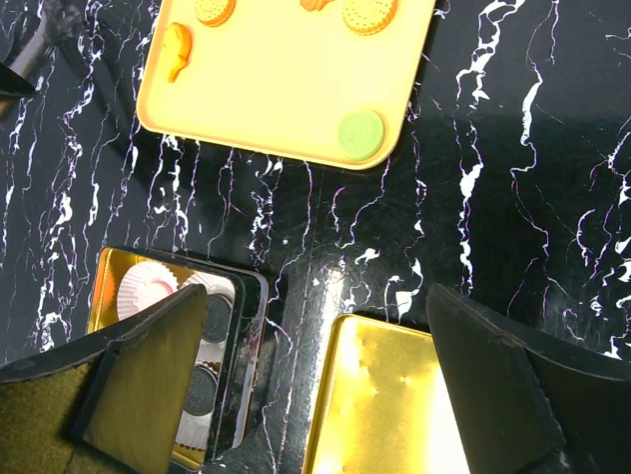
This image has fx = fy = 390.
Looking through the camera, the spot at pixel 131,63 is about 47.6 centimeters away.
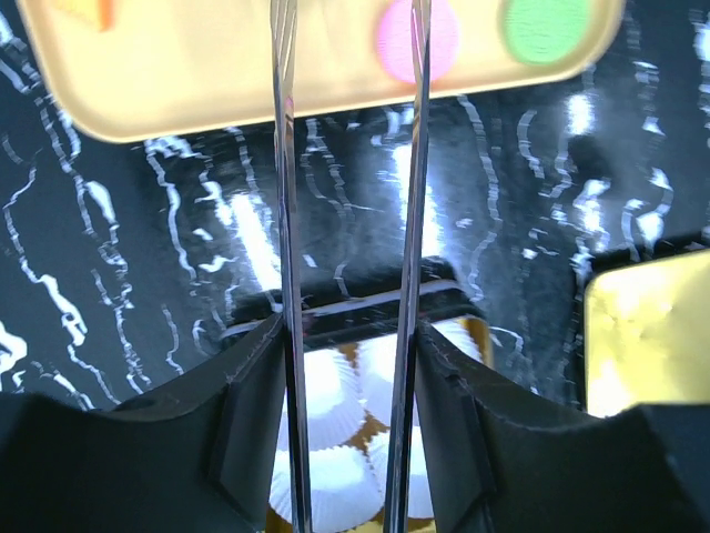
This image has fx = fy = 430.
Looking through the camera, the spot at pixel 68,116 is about 23.6 centimeters away.
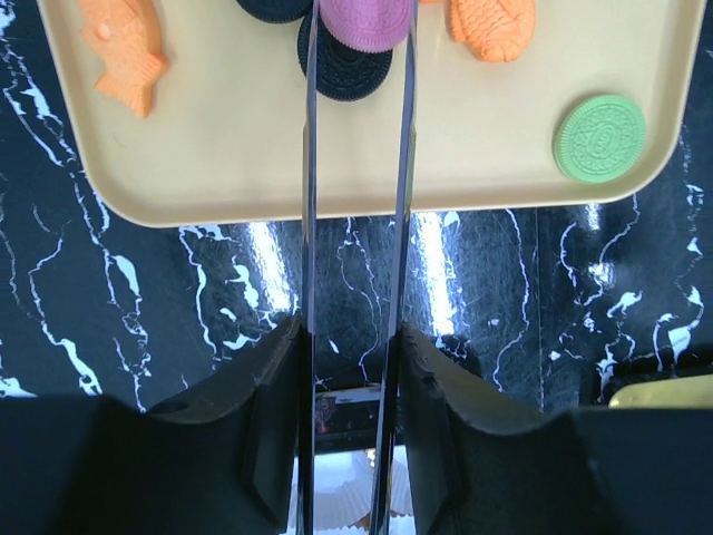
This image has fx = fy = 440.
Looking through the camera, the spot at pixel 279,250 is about 25.6 centimeters away.
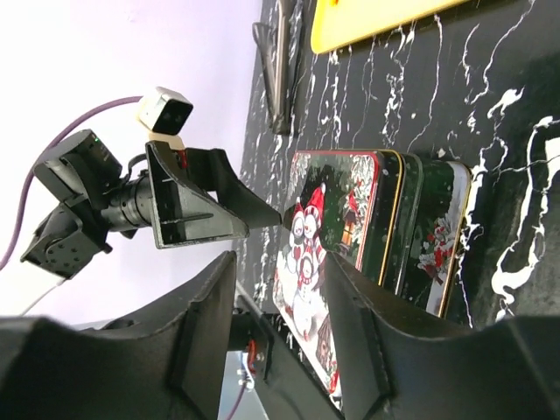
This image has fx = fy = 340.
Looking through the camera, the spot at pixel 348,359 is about 10.1 centimeters away.
